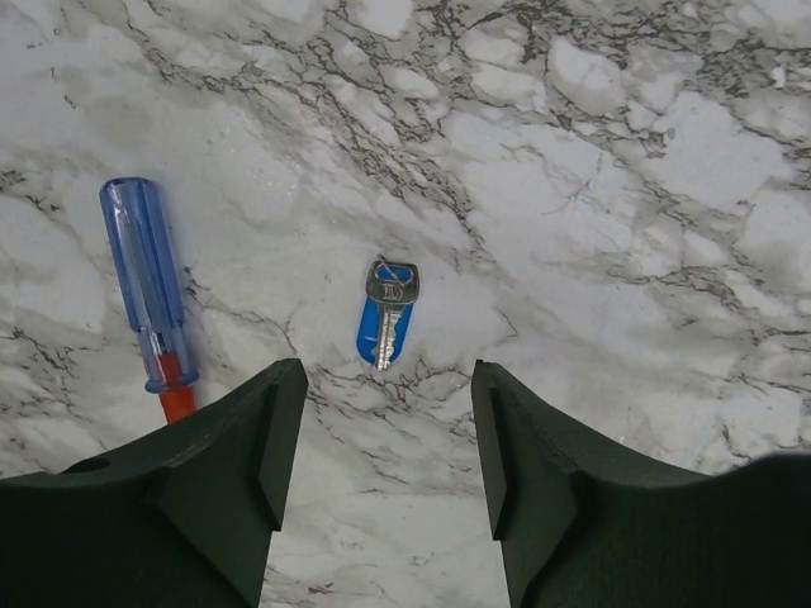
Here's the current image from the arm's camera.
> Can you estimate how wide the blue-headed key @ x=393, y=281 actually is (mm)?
Around 22mm, I'd say.
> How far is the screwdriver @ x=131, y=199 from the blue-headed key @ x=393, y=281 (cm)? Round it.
It comes to 12cm.
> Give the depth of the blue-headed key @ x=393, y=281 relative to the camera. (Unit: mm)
Looks like 231mm.
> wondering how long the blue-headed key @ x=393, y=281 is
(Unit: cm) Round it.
Somewhere around 5cm.
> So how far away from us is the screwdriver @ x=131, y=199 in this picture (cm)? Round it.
I'd estimate 21cm.
